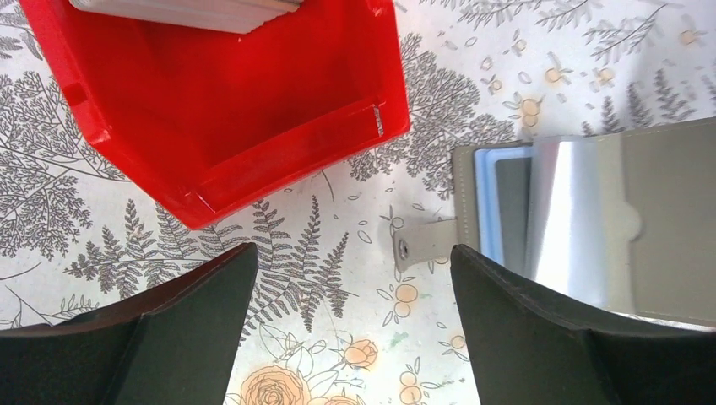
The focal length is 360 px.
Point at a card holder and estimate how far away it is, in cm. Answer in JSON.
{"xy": [666, 211], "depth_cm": 18.3}
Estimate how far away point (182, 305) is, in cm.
8.7
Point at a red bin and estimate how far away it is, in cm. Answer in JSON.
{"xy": [228, 110], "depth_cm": 20.4}
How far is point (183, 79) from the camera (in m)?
0.202
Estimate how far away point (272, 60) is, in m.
0.205
